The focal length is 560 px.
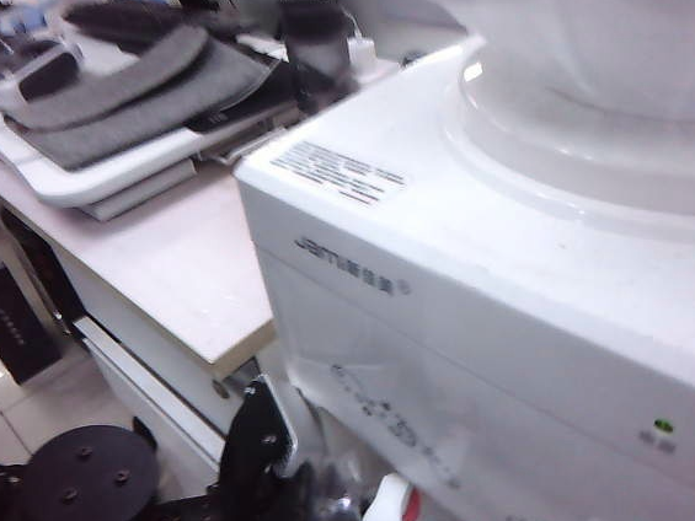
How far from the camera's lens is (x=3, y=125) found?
766mm

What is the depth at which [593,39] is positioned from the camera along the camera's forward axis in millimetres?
168

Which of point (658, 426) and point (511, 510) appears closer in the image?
point (658, 426)

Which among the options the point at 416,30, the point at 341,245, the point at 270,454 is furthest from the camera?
the point at 416,30

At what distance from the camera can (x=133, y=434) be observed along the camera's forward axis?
0.979ft

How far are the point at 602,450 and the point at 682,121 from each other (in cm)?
12.2

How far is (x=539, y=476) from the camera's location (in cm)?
21.1

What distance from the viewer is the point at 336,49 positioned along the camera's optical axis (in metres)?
0.629

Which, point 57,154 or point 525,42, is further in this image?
point 57,154

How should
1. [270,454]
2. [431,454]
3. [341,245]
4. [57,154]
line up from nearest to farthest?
[341,245] < [431,454] < [270,454] < [57,154]

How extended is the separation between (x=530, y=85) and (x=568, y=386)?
0.441ft

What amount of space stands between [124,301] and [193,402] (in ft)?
0.558

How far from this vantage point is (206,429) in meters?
0.646

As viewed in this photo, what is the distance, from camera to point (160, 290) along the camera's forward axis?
53.9 centimetres

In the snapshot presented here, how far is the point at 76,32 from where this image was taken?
1.080m

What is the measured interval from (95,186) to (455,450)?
49.7 centimetres

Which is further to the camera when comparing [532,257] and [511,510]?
[511,510]

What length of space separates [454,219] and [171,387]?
582mm

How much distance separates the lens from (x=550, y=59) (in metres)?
0.191

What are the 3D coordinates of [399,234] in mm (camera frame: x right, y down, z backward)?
(20, -10, -211)

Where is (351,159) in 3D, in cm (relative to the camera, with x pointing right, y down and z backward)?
(0.2, -4.7, -25.8)

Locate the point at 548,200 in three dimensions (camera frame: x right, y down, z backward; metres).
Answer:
(0.076, -0.023, -0.210)

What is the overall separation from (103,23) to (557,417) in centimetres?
106.8
